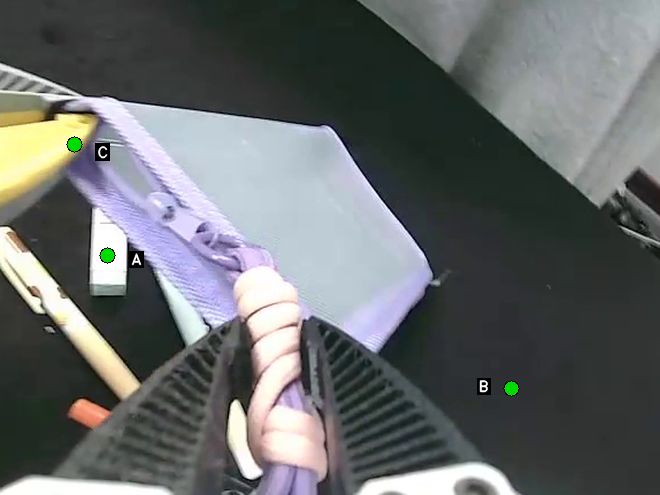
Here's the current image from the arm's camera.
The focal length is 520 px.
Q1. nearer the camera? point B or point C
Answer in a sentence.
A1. Between point B and point C, the one that comes first in depth is point C.

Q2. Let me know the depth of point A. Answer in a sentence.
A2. From the lens, point A is about 272 mm away.

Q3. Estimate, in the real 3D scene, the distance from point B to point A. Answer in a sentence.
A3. The actual distance between point B and point A is close to 251 mm.

